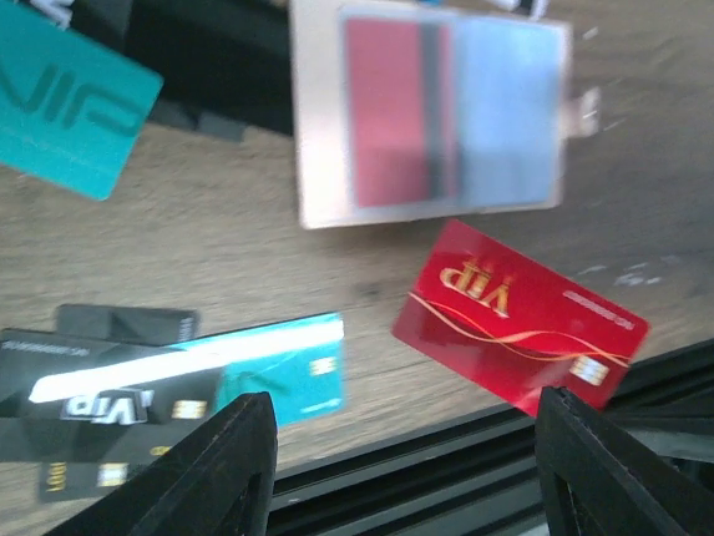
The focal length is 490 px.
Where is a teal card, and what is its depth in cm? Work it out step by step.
Location: (76, 100)
Edge pixels: (20, 170), (83, 36)
Span in pixels = √((83 − 20)² + (170 − 36)²) = 148 px
True span ≈ 5.5 cm
Distance from the camera = focal length × true span ÷ span in pixels = 490 × 5.5 ÷ 148 = 18.2 cm
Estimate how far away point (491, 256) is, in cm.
18.7
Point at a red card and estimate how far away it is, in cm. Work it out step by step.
Location: (489, 312)
Edge pixels: (419, 277), (618, 383)
Span in pixels = √((618 − 419)² + (383 − 277)²) = 225 px
True span ≈ 8.4 cm
Distance from the camera = focal length × true span ÷ span in pixels = 490 × 8.4 ÷ 225 = 18.3 cm
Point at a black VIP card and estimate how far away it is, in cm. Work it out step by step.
Location: (151, 327)
Edge pixels: (126, 343), (128, 308)
Span in pixels = √((128 − 126)² + (343 − 308)²) = 35 px
True span ≈ 1.5 cm
Distance from the camera = focal length × true span ÷ span in pixels = 490 × 1.5 ÷ 35 = 21.0 cm
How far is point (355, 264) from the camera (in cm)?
24.8
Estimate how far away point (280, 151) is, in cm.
22.1
